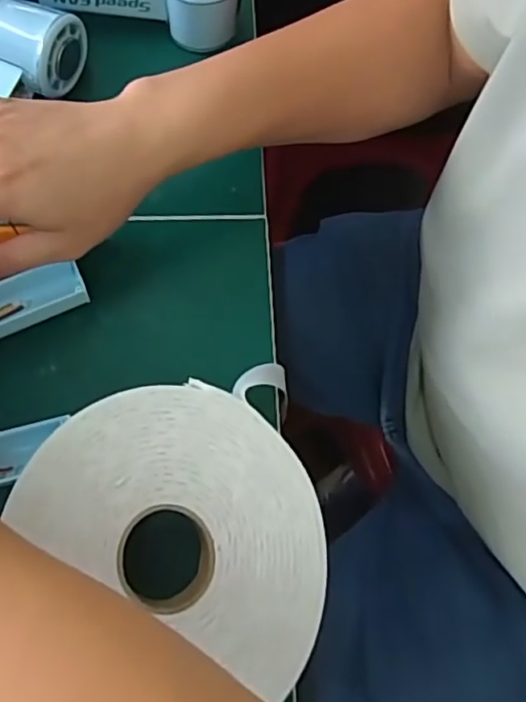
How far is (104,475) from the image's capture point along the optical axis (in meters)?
0.304

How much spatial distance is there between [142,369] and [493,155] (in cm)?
23.6

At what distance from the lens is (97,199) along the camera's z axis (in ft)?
0.987

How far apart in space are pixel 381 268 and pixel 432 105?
0.791ft

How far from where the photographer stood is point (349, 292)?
0.596m

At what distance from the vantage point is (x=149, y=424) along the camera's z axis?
1.034 ft

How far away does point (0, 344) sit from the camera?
0.351 meters

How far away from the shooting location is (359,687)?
0.503 metres

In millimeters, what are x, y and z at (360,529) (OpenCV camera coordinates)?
(81, 150, 590)

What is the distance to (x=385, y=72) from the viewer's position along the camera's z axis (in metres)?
0.344

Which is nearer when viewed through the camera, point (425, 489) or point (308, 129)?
point (308, 129)

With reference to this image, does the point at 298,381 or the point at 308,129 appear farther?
the point at 298,381

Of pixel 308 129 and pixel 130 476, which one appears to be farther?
pixel 308 129

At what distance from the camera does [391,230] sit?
0.611 meters

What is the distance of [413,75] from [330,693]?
16.97 inches

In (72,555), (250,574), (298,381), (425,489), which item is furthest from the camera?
(298,381)

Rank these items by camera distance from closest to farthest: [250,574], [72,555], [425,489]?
[72,555] < [250,574] < [425,489]

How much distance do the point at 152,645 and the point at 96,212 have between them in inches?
7.74

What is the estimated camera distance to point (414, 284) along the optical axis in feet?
1.960

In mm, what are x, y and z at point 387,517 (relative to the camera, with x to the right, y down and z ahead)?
(105, 140, 592)

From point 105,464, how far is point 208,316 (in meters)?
0.127

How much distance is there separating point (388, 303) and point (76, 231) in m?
0.360

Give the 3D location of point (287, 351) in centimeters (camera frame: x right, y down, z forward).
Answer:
(2.0, -0.4, 57.8)
